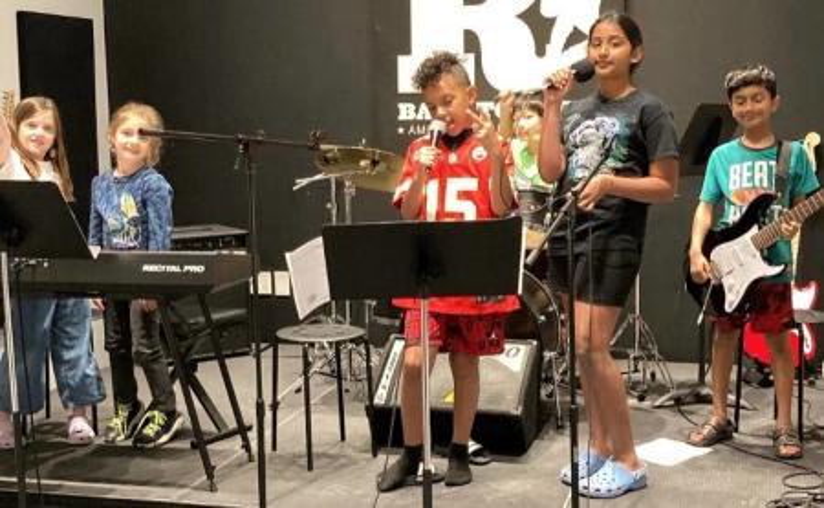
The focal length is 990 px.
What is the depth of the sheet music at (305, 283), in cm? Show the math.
Opposite edges: (303, 243), (315, 310)
True size ≈ 23.7 cm
Size in pixels = √((315 - 303)² + (310 - 243)²) = 68 px
Depth = focal length · true size / size in pixels = 990 · 23.7 / 68 = 345.0 cm
